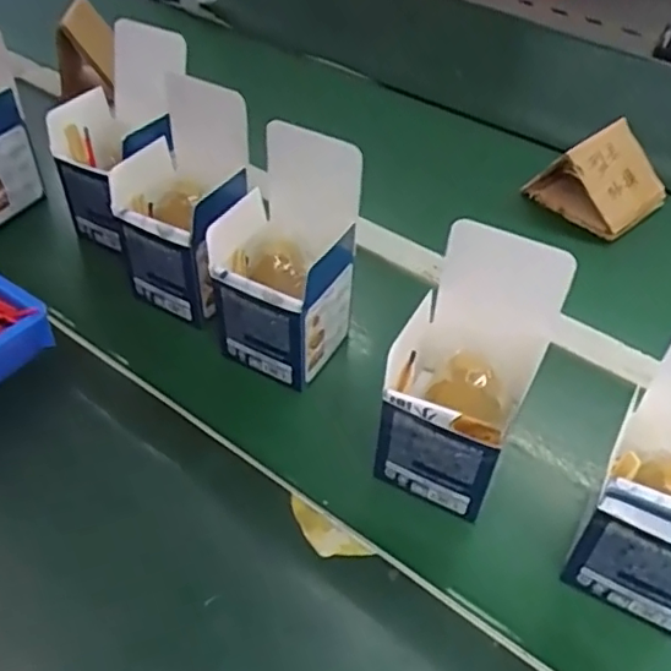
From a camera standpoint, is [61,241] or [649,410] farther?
[61,241]

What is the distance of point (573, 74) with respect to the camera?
1384mm

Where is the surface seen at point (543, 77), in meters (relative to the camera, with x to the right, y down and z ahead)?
(0.410, -0.510, 1.385)

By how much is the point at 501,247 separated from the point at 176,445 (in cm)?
28.4

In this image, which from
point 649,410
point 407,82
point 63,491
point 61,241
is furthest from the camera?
point 407,82

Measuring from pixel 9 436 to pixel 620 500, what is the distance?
0.429 m

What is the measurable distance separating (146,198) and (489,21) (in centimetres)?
88.9

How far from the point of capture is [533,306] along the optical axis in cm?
44.4

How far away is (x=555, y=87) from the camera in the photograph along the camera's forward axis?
1.407 metres

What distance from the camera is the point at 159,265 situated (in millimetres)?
584

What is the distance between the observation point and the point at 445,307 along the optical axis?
49.6cm

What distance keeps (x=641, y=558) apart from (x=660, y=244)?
424 millimetres

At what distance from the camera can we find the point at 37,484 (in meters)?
0.511

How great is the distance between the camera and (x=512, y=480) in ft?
1.660

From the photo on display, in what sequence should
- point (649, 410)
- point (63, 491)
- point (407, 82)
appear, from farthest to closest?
point (407, 82)
point (63, 491)
point (649, 410)

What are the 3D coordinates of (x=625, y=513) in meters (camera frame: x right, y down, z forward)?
(0.169, 0.104, 0.409)

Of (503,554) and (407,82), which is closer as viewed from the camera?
(503,554)

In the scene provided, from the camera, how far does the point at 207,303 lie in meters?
0.605

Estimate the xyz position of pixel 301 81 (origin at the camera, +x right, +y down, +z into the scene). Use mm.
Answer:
(-41, -311, 858)

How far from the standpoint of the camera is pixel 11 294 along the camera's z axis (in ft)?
1.811

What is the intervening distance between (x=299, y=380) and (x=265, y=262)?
97mm

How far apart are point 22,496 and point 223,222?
0.246 meters

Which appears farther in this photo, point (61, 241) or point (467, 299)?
point (61, 241)
